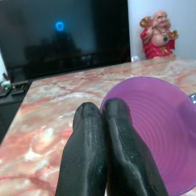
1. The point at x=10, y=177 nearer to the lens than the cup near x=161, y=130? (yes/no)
no
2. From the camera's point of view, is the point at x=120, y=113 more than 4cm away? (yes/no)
yes
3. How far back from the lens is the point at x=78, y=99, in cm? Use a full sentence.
The camera sees the point at x=78, y=99 at a depth of 56.8cm.
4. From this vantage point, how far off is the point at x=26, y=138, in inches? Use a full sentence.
In this image, the depth of the point at x=26, y=138 is roughly 15.2in.
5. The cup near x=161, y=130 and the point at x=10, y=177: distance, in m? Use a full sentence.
The cup near x=161, y=130 and the point at x=10, y=177 are 0.275m apart.
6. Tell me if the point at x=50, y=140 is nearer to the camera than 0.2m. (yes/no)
no
